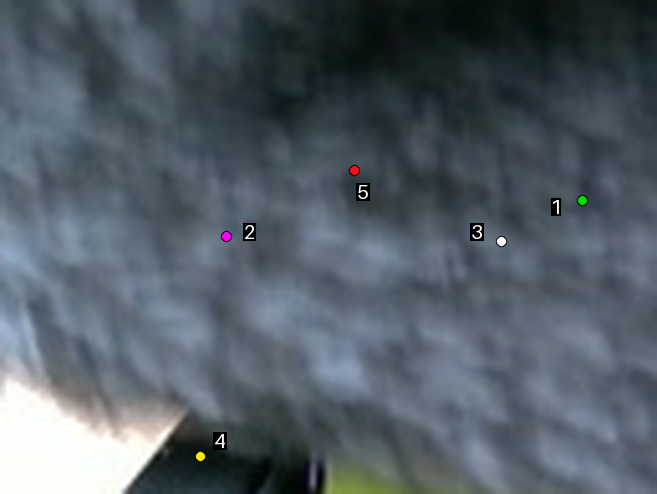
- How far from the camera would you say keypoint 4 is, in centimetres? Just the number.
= 8.2
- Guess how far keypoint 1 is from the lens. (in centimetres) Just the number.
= 7.0
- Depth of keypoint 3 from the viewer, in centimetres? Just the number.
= 7.1
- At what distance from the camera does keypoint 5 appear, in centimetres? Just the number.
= 7.6
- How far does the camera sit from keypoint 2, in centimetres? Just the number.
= 7.7
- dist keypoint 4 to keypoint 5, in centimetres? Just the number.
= 2.4
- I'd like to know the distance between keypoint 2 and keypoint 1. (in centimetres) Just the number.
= 2.4
